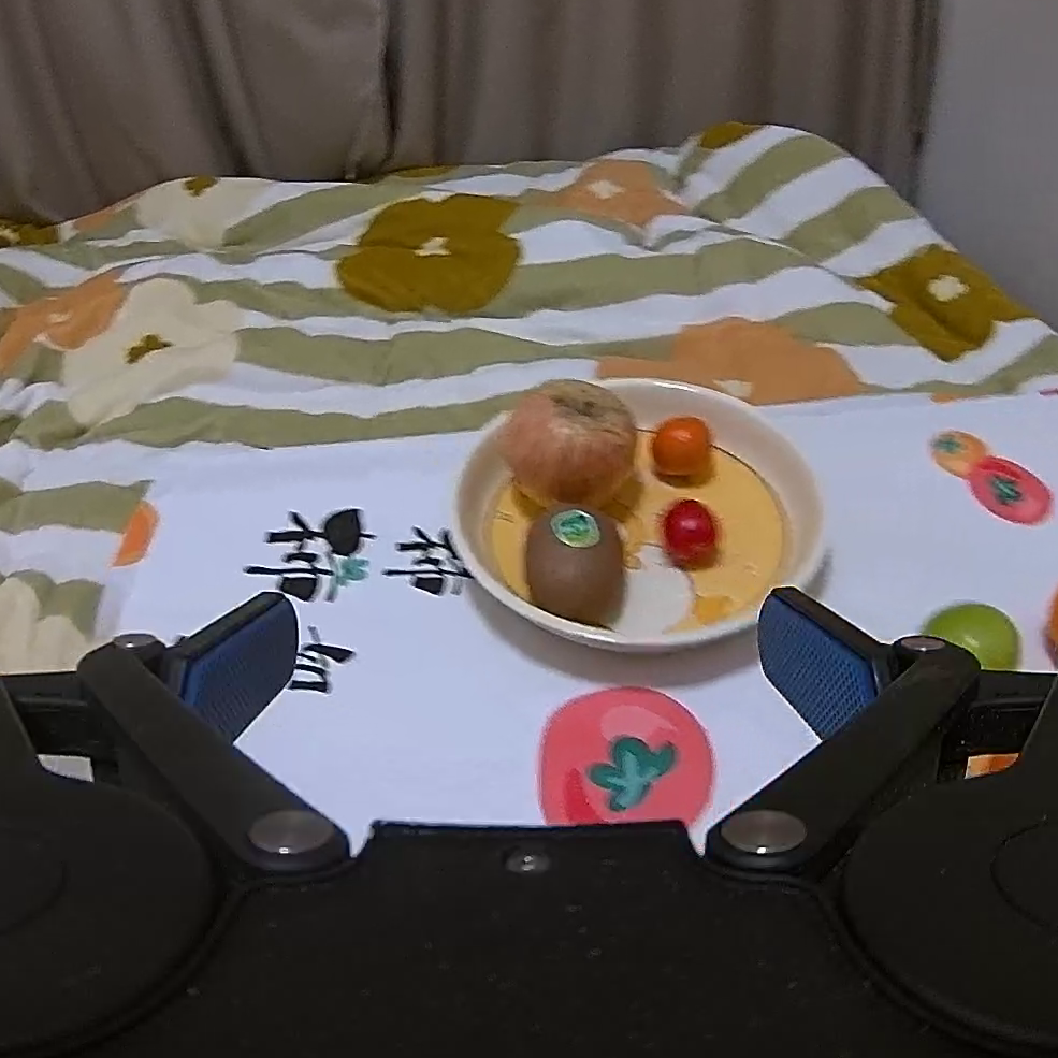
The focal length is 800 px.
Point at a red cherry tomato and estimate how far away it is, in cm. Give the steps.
Pixel: (693, 532)
Edge pixels: (690, 498), (690, 569)
Span in pixels = 569 - 498 = 71 px
Actual span ≈ 3.6 cm
Depth = focal length · actual span / span in pixels = 800 · 3.6 / 71 = 40.6 cm
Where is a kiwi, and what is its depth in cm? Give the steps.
Pixel: (577, 567)
Edge pixels: (524, 567), (624, 567)
Span in pixels = 624 - 524 = 100 px
Actual span ≈ 4.6 cm
Depth = focal length · actual span / span in pixels = 800 · 4.6 / 100 = 36.8 cm
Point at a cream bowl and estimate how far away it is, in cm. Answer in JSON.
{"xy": [800, 535], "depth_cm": 39.2}
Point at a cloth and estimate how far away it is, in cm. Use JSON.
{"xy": [424, 707], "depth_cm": 34.3}
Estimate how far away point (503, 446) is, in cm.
41.9
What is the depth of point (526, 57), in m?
1.314
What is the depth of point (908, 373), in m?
0.813
